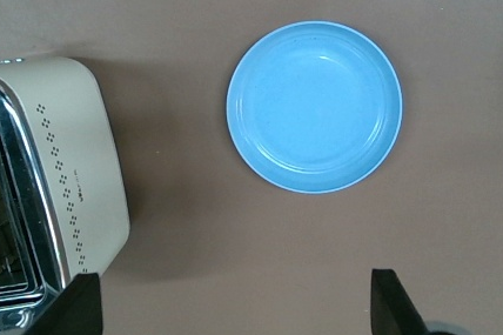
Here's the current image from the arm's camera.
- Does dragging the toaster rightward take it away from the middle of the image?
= no
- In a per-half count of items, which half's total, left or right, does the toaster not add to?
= right
